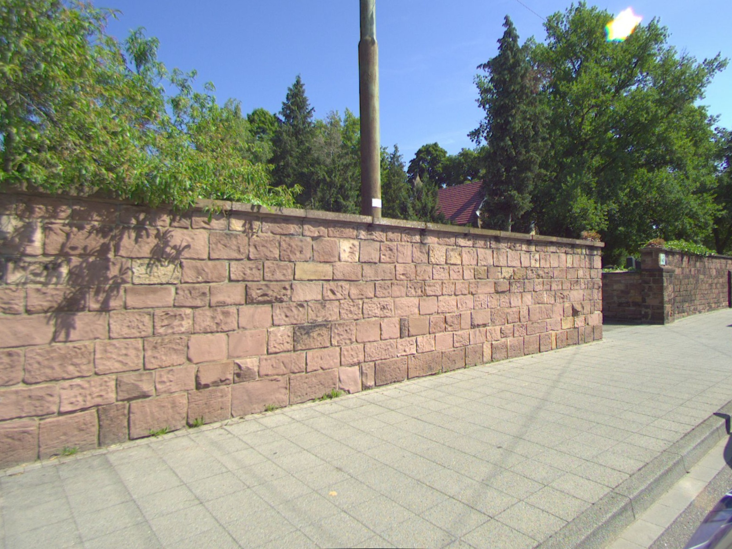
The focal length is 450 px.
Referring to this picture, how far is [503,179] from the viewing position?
18.3m

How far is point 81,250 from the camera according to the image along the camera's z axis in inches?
137

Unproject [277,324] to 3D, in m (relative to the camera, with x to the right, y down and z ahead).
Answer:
(-0.87, 0.48, 4.54)

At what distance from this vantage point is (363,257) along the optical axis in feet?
17.3

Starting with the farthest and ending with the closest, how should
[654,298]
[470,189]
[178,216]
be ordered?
1. [470,189]
2. [654,298]
3. [178,216]

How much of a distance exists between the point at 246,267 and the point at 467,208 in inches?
1814

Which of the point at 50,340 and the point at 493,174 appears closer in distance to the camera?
the point at 50,340

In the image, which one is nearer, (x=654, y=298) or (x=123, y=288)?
(x=123, y=288)

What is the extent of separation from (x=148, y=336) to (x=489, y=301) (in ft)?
15.5

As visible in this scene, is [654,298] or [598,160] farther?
[598,160]

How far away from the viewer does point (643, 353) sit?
7505mm

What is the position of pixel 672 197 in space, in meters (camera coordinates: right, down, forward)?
(18.05, -4.35, 26.30)

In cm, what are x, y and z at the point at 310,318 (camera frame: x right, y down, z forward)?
(-57, 44, 476)

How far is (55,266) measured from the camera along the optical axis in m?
3.38

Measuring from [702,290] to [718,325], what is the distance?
3592 mm

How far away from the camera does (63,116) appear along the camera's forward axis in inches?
140

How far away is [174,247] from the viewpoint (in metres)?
3.92

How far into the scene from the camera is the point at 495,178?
717 inches

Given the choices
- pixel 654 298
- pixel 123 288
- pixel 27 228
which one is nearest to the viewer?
pixel 27 228

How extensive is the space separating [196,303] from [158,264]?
46 centimetres

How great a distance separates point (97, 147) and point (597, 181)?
1103 inches

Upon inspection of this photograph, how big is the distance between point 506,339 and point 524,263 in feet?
4.15

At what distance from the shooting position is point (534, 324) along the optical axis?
7509mm
